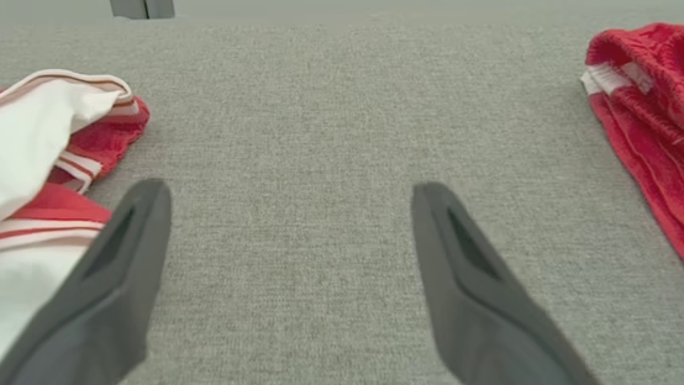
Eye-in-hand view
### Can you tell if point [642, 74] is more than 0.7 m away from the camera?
no

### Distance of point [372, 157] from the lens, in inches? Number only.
10.6

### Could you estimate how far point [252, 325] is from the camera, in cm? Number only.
20.3

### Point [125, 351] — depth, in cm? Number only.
8.1

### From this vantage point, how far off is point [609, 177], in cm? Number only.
26.8

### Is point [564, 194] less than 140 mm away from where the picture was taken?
no

